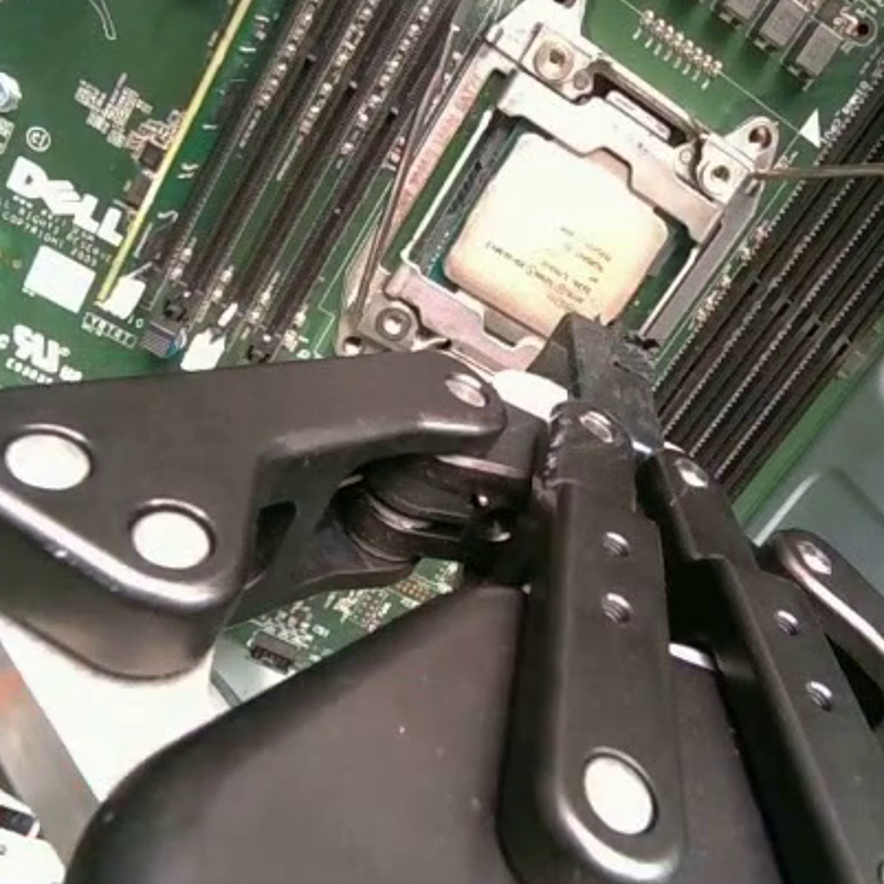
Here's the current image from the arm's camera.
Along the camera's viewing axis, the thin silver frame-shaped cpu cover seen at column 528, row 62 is 189 mm out.
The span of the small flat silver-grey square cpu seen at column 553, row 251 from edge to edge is 43 mm.
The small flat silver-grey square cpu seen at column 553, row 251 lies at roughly 203 mm from the camera.
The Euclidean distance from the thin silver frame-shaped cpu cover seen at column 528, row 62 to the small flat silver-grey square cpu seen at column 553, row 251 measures 42 mm.
